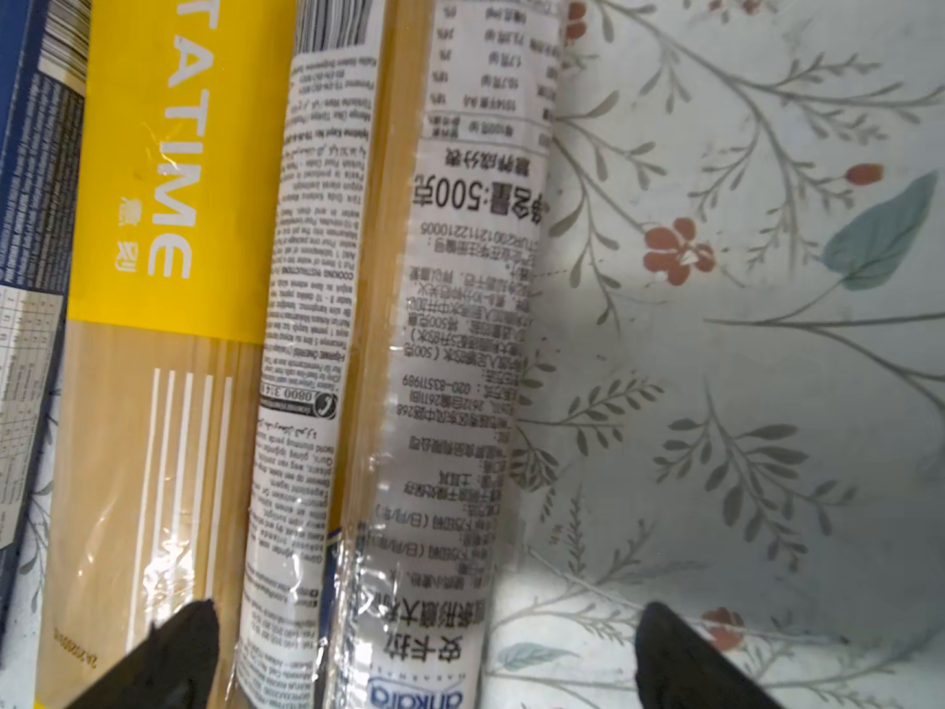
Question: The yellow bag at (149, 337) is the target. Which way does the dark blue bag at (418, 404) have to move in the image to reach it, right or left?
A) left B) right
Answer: A

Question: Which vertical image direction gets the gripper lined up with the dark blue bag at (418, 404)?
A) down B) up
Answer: B

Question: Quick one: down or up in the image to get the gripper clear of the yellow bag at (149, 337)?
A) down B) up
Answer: A

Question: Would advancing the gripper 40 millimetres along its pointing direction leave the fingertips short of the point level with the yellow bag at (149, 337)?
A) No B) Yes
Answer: B

